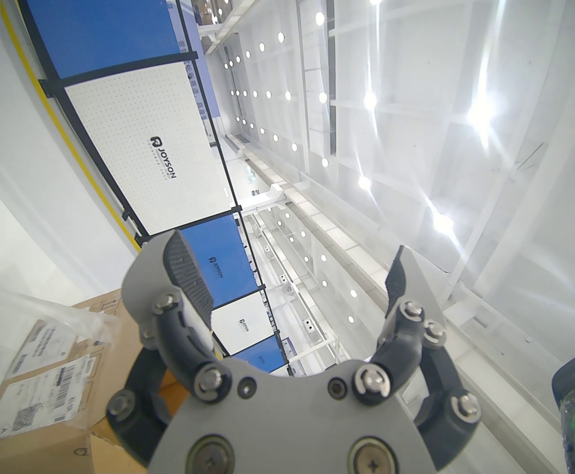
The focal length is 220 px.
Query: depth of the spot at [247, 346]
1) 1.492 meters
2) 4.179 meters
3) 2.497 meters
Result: 2
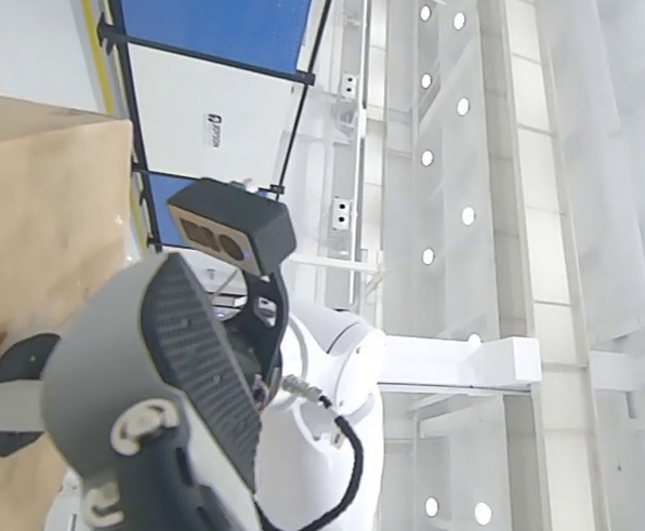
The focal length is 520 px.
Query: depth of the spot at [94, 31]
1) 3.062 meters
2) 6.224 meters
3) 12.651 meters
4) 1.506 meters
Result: 1
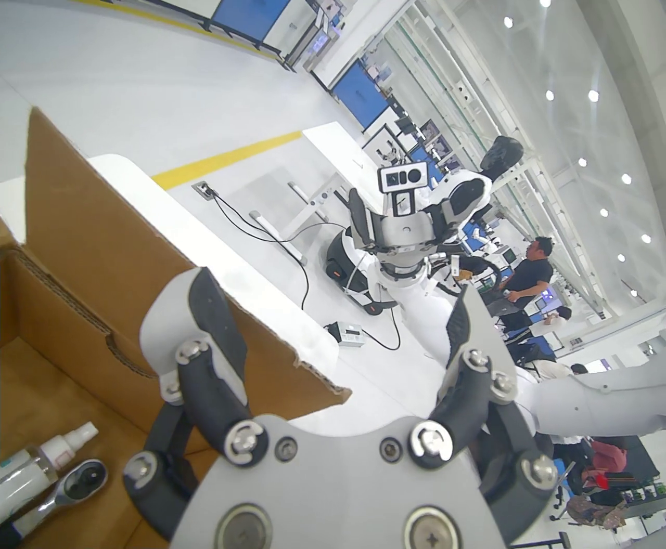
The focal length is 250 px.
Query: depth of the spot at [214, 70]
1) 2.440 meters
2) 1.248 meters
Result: 1
